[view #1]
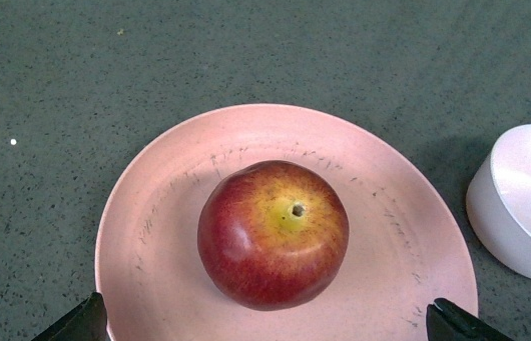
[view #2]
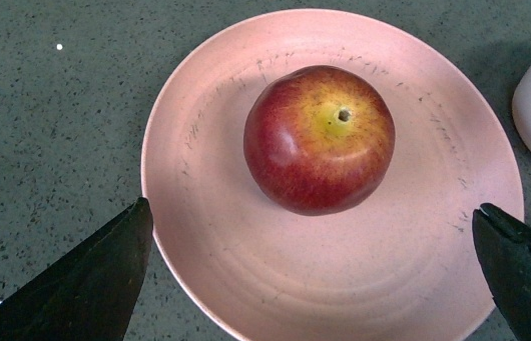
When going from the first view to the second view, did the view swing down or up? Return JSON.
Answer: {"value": "down"}
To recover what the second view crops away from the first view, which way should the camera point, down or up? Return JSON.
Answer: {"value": "up"}
